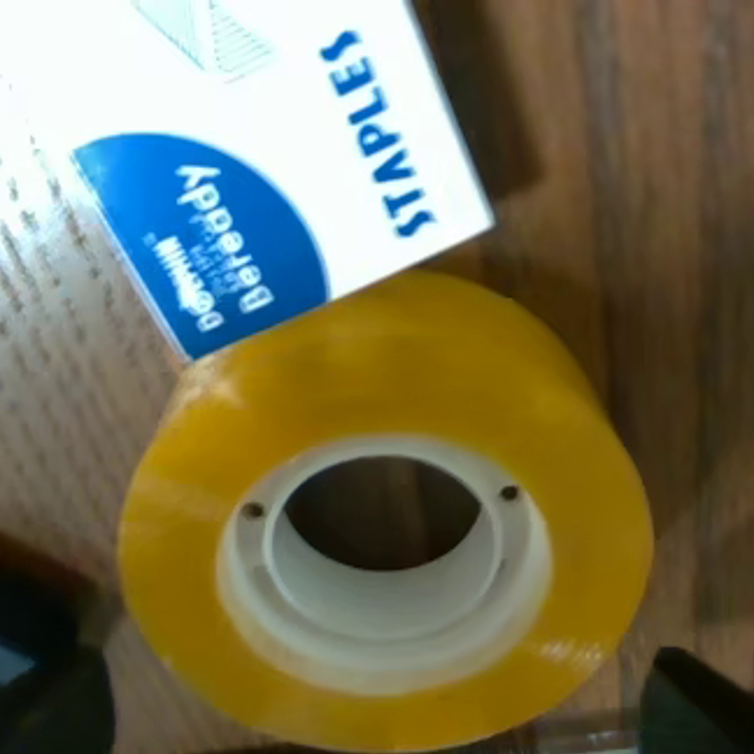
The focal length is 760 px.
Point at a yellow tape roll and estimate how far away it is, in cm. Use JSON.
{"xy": [396, 662], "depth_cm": 9.2}
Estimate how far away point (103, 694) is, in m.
0.10
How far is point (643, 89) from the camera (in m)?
0.07
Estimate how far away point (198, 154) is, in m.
0.06
